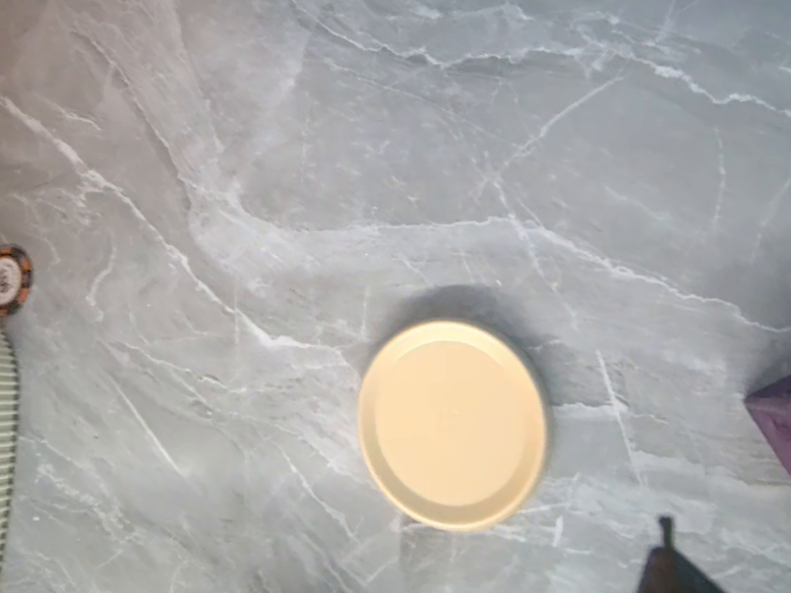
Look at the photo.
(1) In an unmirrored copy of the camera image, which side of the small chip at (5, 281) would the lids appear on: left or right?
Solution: right
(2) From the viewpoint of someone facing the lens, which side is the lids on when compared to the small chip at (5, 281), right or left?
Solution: left
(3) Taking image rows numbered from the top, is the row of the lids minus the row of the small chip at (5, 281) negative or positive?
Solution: positive
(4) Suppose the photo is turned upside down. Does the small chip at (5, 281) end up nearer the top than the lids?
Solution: no
